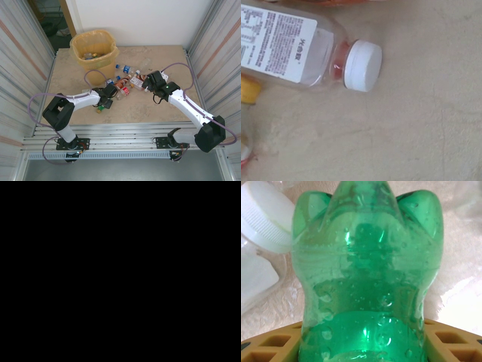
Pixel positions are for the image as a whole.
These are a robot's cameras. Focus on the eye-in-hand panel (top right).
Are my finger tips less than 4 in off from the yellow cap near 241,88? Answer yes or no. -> No.
